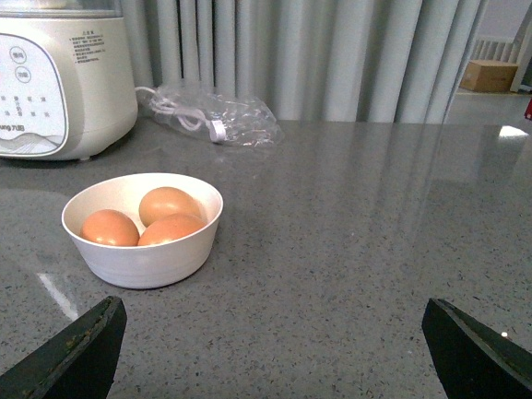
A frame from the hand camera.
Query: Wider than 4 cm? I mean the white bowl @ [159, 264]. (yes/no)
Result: yes
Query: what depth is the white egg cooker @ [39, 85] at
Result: approx. 38.9 cm
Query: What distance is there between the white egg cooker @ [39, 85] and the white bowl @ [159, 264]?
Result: approx. 28.0 cm
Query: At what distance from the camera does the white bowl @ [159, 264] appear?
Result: approx. 24.3 cm
